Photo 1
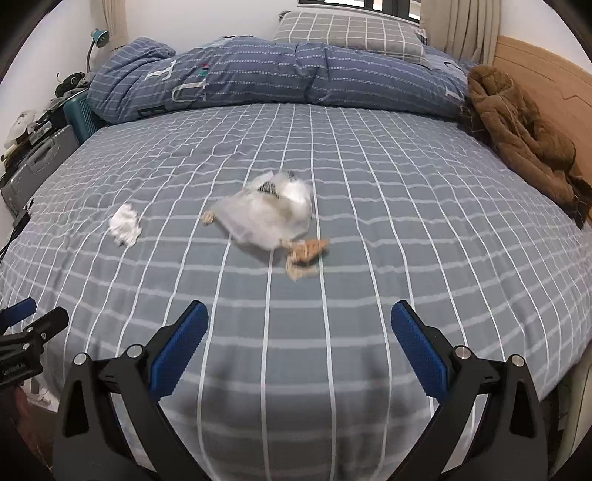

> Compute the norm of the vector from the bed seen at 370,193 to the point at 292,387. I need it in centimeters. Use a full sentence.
The direct distance between the bed seen at 370,193 and the point at 292,387 works out to 26.0 centimetres.
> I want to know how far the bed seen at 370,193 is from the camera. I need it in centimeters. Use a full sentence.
The depth of the bed seen at 370,193 is 30.6 centimetres.
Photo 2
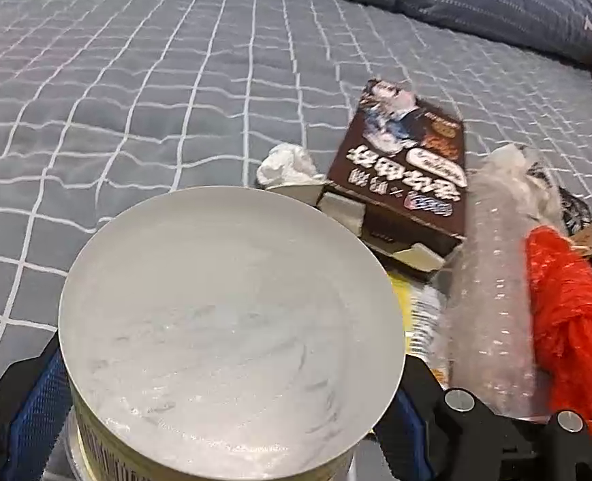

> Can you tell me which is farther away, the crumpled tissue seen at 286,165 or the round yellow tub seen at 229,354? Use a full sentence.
Of the pair the crumpled tissue seen at 286,165 and the round yellow tub seen at 229,354, the one farther out is the crumpled tissue.
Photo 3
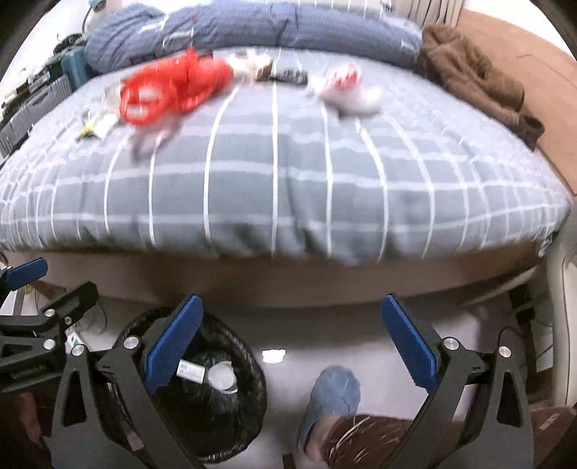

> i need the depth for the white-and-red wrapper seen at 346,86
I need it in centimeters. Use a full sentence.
The camera is separated from the white-and-red wrapper seen at 346,86 by 18.4 centimetres.
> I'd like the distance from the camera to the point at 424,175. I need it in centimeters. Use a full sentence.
The range from the camera to the point at 424,175 is 17.3 centimetres.
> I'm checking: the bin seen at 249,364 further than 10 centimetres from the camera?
yes
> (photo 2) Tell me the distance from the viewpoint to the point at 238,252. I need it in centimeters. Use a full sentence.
In camera coordinates, the point at 238,252 has a depth of 8.2 centimetres.
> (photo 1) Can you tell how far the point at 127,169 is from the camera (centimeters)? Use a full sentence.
From the look of it, the point at 127,169 is 37.0 centimetres from the camera.
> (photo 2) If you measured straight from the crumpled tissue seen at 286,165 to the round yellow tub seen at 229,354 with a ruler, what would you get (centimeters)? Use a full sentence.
distance from the crumpled tissue seen at 286,165 to the round yellow tub seen at 229,354 is roughly 20.9 centimetres
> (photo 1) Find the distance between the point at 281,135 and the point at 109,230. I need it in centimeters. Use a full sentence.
From the point at 281,135 to the point at 109,230 it is 38.3 centimetres.
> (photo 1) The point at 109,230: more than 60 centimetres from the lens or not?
no
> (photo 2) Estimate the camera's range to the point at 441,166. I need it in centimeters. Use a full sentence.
The image puts the point at 441,166 at a depth of 26.6 centimetres.
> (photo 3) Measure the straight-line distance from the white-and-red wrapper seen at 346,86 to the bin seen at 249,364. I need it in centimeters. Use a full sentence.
The distance from the white-and-red wrapper seen at 346,86 to the bin seen at 249,364 is 37.8 centimetres.
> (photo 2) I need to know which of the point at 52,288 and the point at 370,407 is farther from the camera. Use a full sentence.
Of the point at 52,288 and the point at 370,407, the more distant from the viewpoint is the point at 52,288.
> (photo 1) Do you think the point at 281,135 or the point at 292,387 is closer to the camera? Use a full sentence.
Of the point at 281,135 and the point at 292,387, the one in front from the camera's view is the point at 292,387.
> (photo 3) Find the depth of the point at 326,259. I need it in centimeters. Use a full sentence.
The camera sees the point at 326,259 at a depth of 18.1 centimetres.
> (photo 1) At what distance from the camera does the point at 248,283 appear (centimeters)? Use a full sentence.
Seen from the camera, the point at 248,283 lies at a depth of 20.7 centimetres.
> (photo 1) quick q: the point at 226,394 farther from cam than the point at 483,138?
no
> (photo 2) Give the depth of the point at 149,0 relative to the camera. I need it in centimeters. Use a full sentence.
The point at 149,0 sits 55.6 centimetres from the camera.
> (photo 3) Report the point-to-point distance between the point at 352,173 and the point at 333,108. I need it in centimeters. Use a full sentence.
The distance of the point at 352,173 from the point at 333,108 is about 9.6 centimetres.
